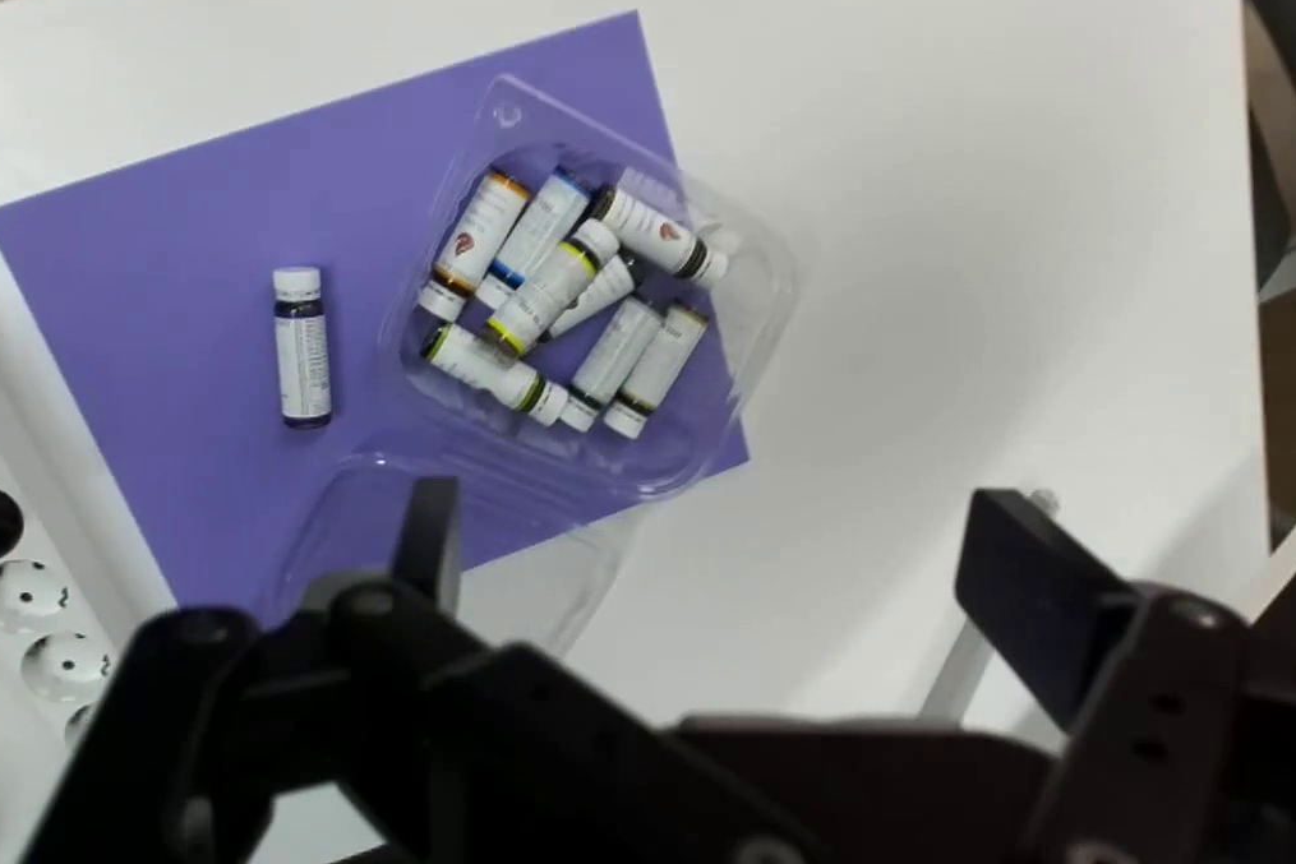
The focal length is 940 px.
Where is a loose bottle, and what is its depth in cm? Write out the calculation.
Position in the image: (301, 349)
Opposite edges: (295, 267), (307, 426)
Span in the image = √((307 − 295)² + (426 − 267)²) = 159 px
True span ≈ 7.7 cm
Depth = focal length × true span / span in the image = 940 × 7.7 / 159 = 45.5 cm
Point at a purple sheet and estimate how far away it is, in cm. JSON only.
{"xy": [164, 276], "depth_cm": 45.0}
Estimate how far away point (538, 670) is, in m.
0.10
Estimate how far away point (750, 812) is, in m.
0.07
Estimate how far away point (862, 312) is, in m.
0.55
